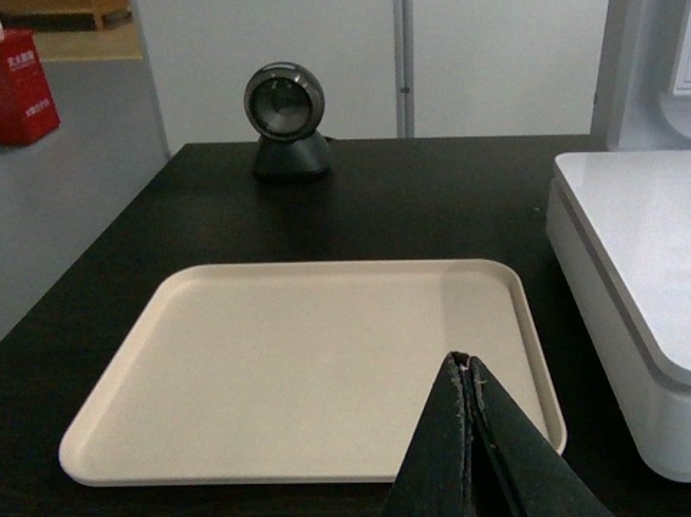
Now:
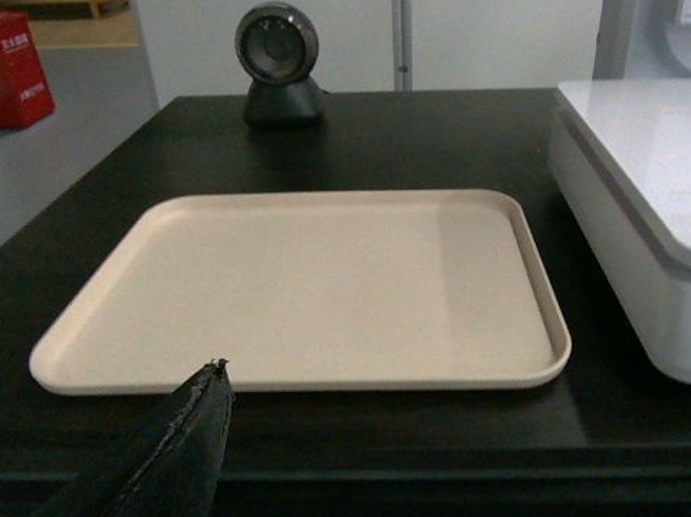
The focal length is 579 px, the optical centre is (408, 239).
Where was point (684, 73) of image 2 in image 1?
[677, 137]
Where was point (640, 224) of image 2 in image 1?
[630, 325]
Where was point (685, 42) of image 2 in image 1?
[678, 109]
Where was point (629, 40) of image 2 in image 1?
[625, 106]
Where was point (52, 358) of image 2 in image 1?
[79, 446]
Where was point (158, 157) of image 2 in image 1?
[170, 214]
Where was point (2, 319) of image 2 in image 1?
[29, 399]
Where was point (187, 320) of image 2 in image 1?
[205, 402]
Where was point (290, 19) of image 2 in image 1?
[297, 79]
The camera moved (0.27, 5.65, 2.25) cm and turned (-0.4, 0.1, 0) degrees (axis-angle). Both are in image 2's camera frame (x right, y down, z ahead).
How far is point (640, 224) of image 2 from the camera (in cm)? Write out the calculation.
Match in image 1: (630, 325)
Lens distortion: small
With the camera's turn undone = (630, 325) rotated by (0.4, -0.1, 0) degrees = (629, 321)
Shift in y = 321 - 224 = 97 px
Pixels from centre = 321 - 239 = 82 px
Depth = (focal length * move down - pixels from centre * move ahead) / shift = (579 * 5.65 - 82 * 2.25) / 97 = (3271.35 - 184.5) / 97 = 3086.85 / 97 = 31.8 cm
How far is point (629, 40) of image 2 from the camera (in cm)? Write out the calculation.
Match in image 1: (625, 106)
Lens distortion: small
With the camera's turn undone = (625, 106) rotated by (0.4, -0.1, 0) degrees = (624, 102)
Shift in y = 102 - 40 = 62 px
Pixels from centre = 102 - 239 = -137 px
Depth = (focal length * move down - pixels from centre * move ahead) / shift = (579 * 5.65 - (-137) * 2.25) / 62 = (3271.35 - (-308.25)) / 62 = 3579.6 / 62 = 57.7 cm
